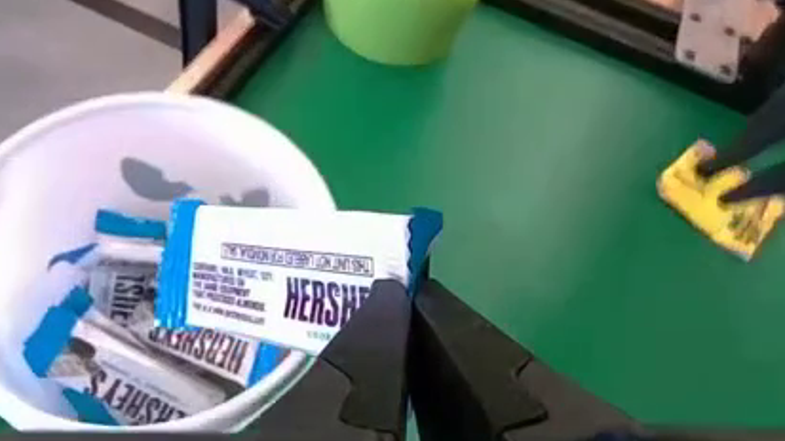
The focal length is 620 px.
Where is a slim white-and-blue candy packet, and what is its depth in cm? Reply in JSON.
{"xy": [272, 270], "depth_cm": 13.5}
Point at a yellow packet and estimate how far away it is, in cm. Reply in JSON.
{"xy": [738, 225], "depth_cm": 42.1}
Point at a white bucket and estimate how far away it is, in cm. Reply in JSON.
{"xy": [19, 204], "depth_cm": 25.6}
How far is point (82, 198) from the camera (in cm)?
28.8
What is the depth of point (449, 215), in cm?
40.0
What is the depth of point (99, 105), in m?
0.259
